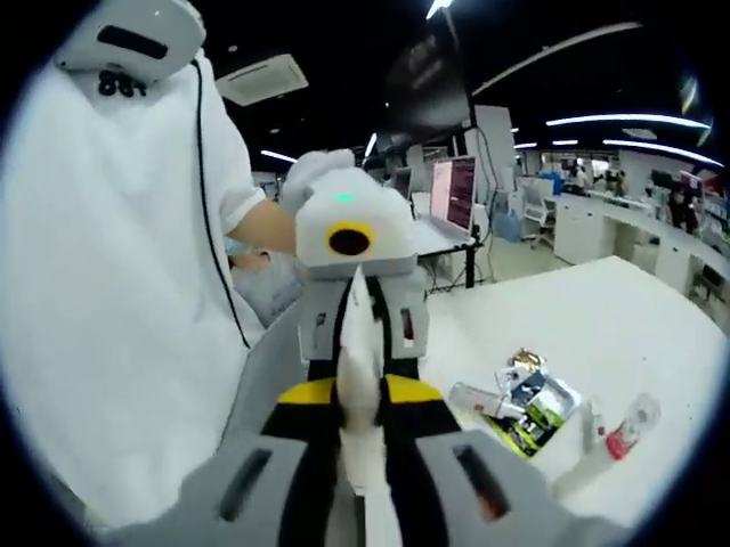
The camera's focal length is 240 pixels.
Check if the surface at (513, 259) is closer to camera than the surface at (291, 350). no
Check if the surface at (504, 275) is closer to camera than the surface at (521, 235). yes
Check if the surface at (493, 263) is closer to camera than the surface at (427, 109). no
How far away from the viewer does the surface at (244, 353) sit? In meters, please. 0.26 m
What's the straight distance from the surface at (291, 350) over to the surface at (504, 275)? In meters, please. 2.43 m
